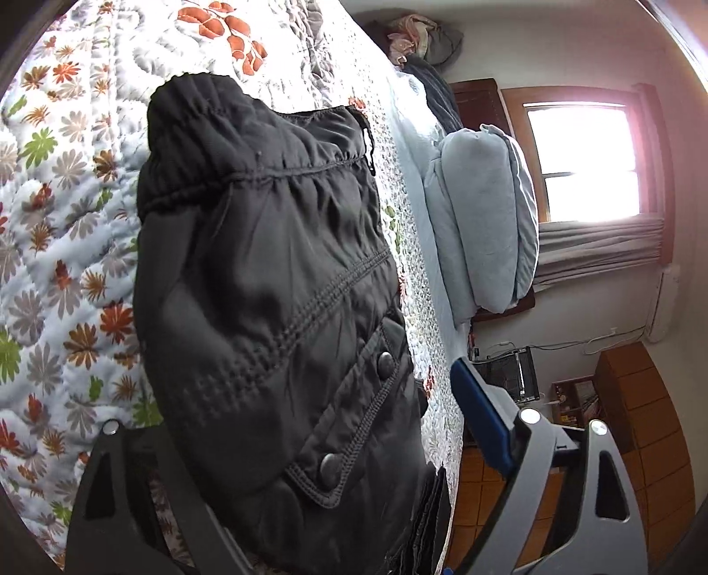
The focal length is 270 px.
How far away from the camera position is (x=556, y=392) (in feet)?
6.91

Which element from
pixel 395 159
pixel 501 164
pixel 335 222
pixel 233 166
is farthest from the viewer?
pixel 501 164

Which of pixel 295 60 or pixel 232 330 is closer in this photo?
pixel 232 330

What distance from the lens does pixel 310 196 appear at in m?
0.10

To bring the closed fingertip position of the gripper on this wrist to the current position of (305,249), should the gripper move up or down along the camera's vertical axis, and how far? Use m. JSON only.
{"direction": "up", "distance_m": 0.050}

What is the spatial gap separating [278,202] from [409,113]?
33.65 inches

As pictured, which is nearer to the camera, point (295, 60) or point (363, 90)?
point (295, 60)

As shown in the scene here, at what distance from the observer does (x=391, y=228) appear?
0.44 meters

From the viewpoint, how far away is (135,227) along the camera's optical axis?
6.8cm

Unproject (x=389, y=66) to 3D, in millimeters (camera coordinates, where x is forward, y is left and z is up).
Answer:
(705, -120, 788)

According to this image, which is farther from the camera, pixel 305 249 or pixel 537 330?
pixel 537 330

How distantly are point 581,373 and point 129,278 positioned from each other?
3.24 metres

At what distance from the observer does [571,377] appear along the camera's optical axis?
6.831ft

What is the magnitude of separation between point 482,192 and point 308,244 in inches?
32.62

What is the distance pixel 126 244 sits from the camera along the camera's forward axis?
6.5cm

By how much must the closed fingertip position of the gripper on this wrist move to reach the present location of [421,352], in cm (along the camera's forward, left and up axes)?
(42.9, -14.0, -9.5)

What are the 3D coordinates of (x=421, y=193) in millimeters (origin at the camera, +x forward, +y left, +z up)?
(815, -209, 312)

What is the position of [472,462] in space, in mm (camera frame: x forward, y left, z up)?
(1617, -883, -1284)

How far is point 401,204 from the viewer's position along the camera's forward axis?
0.54 meters

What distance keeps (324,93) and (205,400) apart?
30.0 cm

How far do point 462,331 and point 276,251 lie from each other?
1.34 metres

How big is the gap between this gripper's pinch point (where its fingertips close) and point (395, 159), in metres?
0.53

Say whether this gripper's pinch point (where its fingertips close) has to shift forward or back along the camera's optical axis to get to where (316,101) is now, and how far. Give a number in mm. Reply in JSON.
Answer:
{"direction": "forward", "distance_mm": 90}

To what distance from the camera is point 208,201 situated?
0.06m

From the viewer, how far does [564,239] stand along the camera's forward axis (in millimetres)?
1493

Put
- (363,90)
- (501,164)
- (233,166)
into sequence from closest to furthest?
(233,166), (363,90), (501,164)

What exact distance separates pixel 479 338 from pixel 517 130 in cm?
168.7
